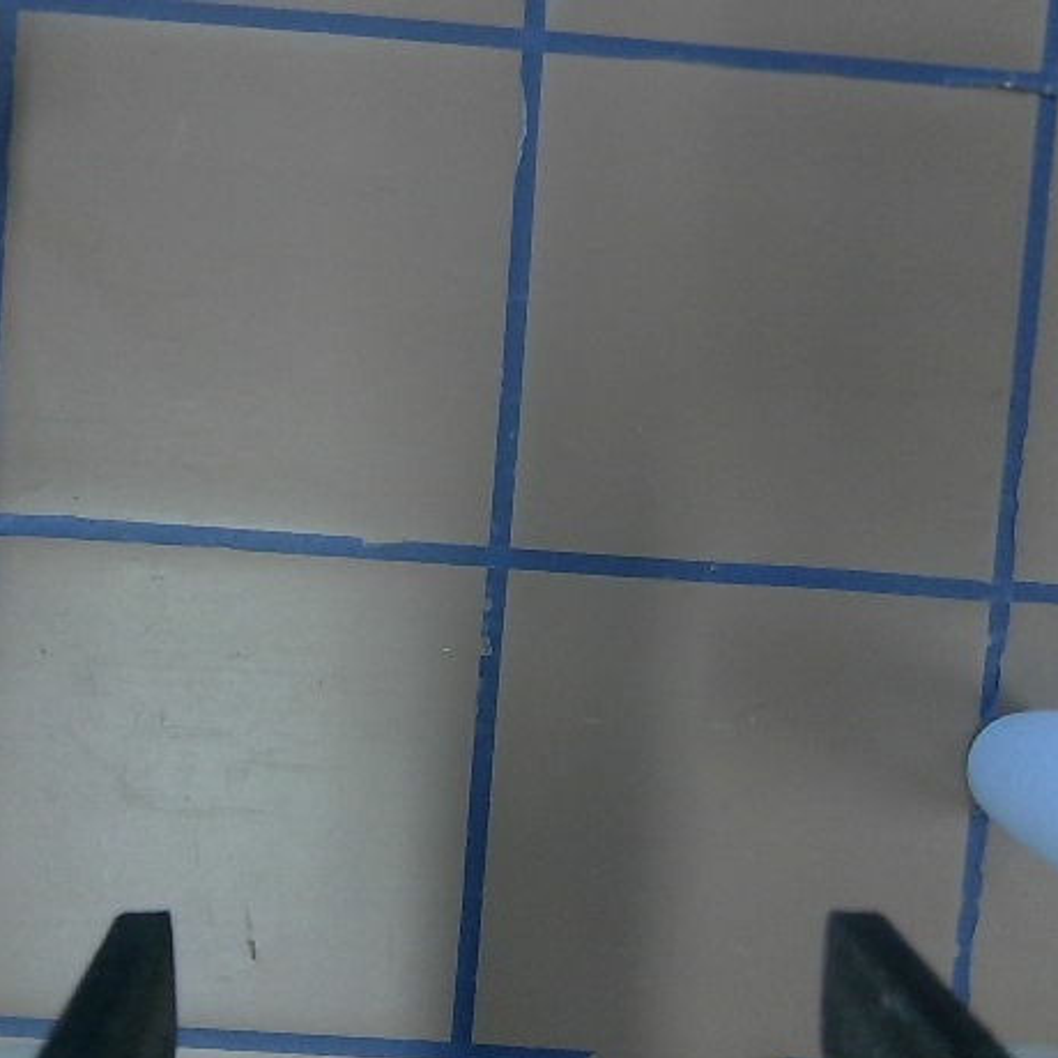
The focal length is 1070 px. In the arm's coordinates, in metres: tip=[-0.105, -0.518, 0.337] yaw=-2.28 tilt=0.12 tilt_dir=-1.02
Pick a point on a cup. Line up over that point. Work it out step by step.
Cup: at (1054, 771)
Spot straight below the gripper: (417, 676)
Error right in the image ~ 0.255 m
Error up in the image ~ -0.037 m
Image right, in the arm's axes = (cos(yaw), sin(yaw)) = (cos(-2.28), sin(-2.28)) = (-0.651, -0.759)
Image up, in the arm's axes = (-sin(yaw), cos(yaw)) = (0.759, -0.651)
Move = error right * image right + error up * image up = 0.255 * (-0.651, -0.759) + (-0.037) * (0.759, -0.651) = (-0.194, -0.169) m
New position = tip + move = (-0.105, -0.518) + (-0.194, -0.169) = (-0.299, -0.687) m
Distance to move = sqrt((-0.194)**2 + (-0.169)**2) = 0.257 m
Lined up already (within 0.02 m)? 0.257 >= 0.02, so no
